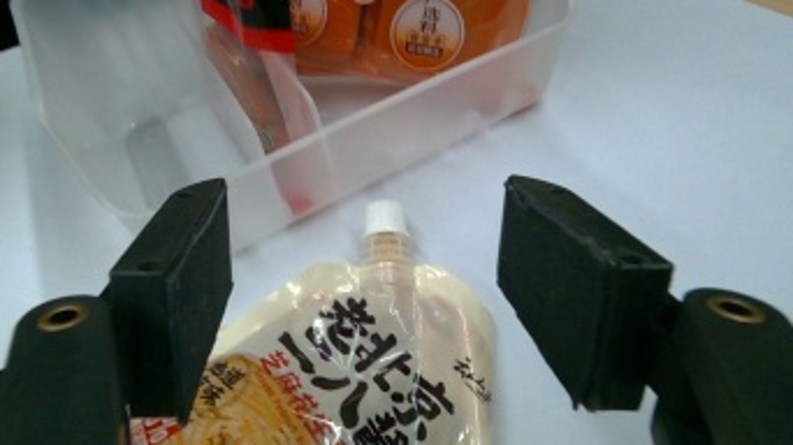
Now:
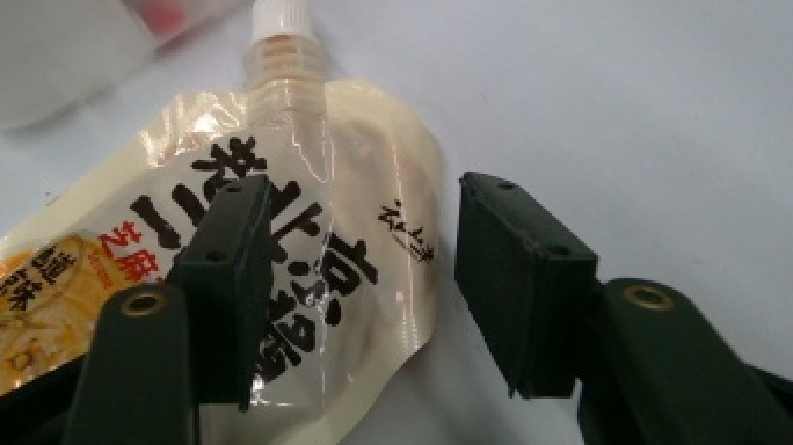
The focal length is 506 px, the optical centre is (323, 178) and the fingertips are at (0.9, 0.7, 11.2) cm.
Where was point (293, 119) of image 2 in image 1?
[393, 290]
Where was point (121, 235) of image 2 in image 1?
[275, 359]
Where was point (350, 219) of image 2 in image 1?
[433, 366]
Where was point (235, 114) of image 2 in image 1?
[350, 281]
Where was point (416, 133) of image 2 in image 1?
[478, 310]
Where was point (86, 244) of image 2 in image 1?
[251, 363]
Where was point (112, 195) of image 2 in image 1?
[262, 328]
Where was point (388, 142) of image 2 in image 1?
[459, 315]
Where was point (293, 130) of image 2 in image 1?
[392, 298]
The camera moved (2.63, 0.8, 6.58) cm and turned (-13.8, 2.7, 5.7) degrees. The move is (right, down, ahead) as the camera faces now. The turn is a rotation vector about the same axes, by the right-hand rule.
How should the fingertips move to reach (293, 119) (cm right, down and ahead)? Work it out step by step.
Same point in image 1: (393, 290)
Lens distortion: small
Without the rotation = (393, 290) rotated by (13.8, -2.7, -5.7) degrees = (372, 160)
Parallax in x = 372 − 293 = 79 px
Pixels from centre = 372 − 323 = 49 px
Depth = (focal length × move right − pixels from centre × move ahead) / parallax = (506 × 2.63 − 49 × 6.58) / 79 = (1330.78 − 322.42) / 79 = 1008.36 / 79 = 12.8 cm
Right of the camera = (x − centre x) × depth / focal length = (293 − 323) × 12.8 / 506 = -0.8 cm
Down from the camera = (y − centre y) × depth / focal length = (119 − 178) × 12.8 / 506 = -1.5 cm
From the fingertips = (right, down, depth) − fingertips = (-0.8, -1.5, 12.8) − (0.9, 0.7, 11.2) = (-1.7, -2.2, 1.6) cm
Would closing now pinch that exact spot? no
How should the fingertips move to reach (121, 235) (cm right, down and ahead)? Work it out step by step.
Same point in image 1: (275, 359)
Lens distortion: small
Without the rotation = (275, 359) rotated by (13.8, -2.7, -5.7) degrees = (266, 236)
Parallax in x = 266 − 121 = 145 px
Pixels from centre = 266 − 323 = -57 px
Depth = (focal length × move right − pixels from centre × move ahead) / parallax = (506 × 2.63 − (-57) × 6.58) / 145 = (1330.78 − (-375.06)) / 145 = 1705.84 / 145 = 11.8 cm
Right of the camera = (x − centre x) × depth / focal length = (121 − 323) × 11.8 / 506 = -4.7 cm
Down from the camera = (y − centre y) × depth / focal length = (235 − 178) × 11.8 / 506 = 1.3 cm
From the fingertips = (right, down, depth) − fingertips = (-4.7, 1.3, 11.8) − (0.9, 0.7, 11.2) = (-5.6, 0.6, 0.6) cm
Would closing now pinch that exact spot? no
